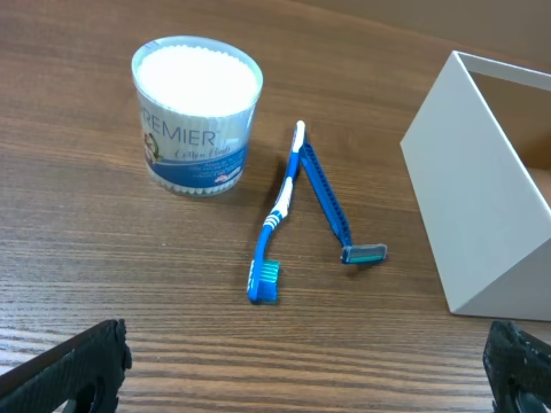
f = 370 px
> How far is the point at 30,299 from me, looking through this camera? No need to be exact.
212 mm
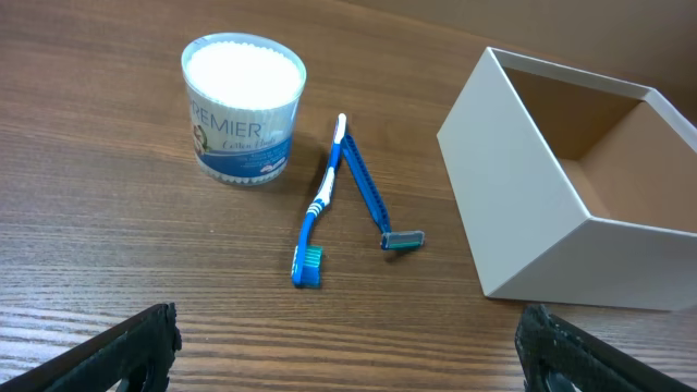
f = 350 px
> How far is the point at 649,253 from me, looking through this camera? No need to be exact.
217 mm
